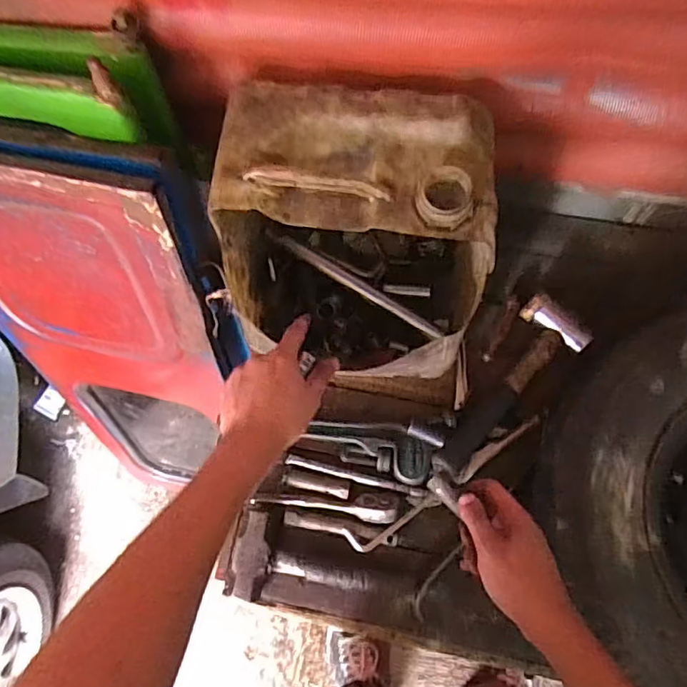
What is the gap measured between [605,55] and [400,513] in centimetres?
55.6

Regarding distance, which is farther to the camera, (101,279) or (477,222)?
(101,279)

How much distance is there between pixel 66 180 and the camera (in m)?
0.527

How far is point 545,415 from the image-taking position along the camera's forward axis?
745mm

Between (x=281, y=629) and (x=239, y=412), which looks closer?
(x=239, y=412)

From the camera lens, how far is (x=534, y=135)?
24.65 inches

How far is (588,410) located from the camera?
2.063 ft

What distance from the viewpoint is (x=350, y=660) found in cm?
121.1

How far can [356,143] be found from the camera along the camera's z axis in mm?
567

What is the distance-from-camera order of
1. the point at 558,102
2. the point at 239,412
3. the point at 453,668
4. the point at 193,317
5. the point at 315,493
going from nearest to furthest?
the point at 239,412 < the point at 558,102 < the point at 193,317 < the point at 315,493 < the point at 453,668

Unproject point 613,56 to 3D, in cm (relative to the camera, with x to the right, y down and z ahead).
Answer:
(26.4, -28.1, 54.6)

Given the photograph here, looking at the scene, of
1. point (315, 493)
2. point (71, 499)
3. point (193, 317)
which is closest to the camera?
point (193, 317)

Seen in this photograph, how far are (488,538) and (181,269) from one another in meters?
0.408

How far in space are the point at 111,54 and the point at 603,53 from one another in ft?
1.572

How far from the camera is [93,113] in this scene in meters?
0.523

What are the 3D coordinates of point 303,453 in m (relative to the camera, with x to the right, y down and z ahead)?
(-0.054, 0.147, 0.744)

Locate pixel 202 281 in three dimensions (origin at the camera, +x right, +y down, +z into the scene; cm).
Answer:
(-16.6, -7.3, 65.6)

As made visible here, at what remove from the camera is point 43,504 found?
1.417 meters

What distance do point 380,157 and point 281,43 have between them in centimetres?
15.2

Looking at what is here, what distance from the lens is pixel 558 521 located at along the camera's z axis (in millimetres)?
614

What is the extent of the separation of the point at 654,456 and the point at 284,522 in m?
0.446

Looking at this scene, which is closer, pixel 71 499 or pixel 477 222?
pixel 477 222

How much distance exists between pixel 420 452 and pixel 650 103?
466 millimetres
